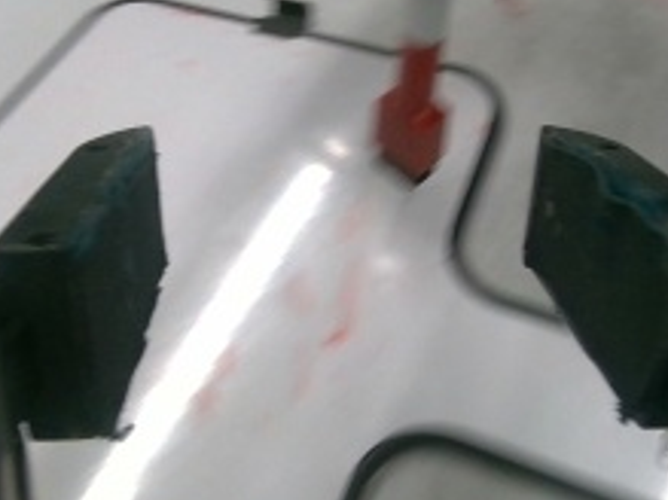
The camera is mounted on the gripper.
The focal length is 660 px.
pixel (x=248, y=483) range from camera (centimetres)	15.3
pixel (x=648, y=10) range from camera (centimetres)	24.5
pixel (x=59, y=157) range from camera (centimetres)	21.0
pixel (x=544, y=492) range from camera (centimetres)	15.2
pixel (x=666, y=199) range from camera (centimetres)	8.3
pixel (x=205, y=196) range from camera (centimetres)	19.9
